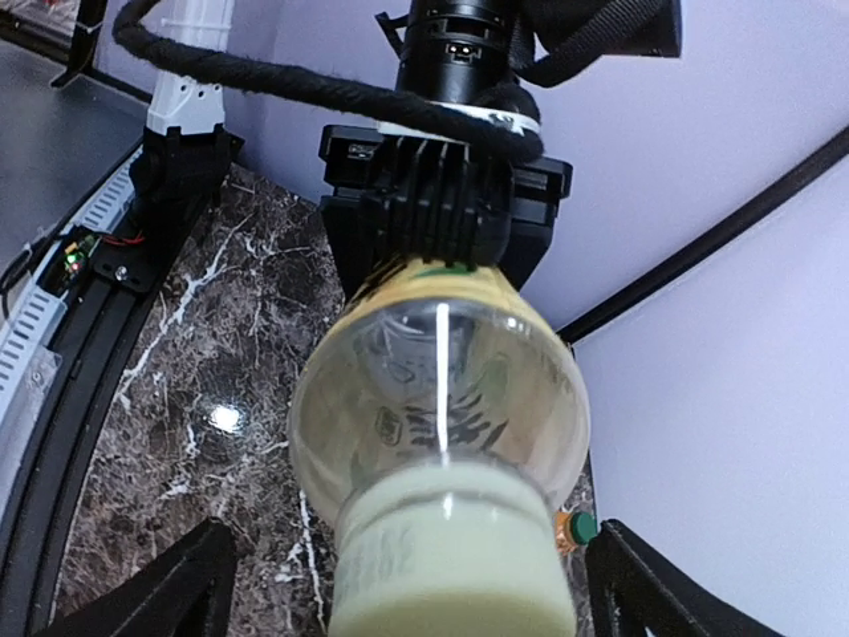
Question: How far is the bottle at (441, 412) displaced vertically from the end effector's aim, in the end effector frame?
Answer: Up 4.3 cm.

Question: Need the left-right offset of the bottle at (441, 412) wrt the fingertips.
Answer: Right 0.4 cm.

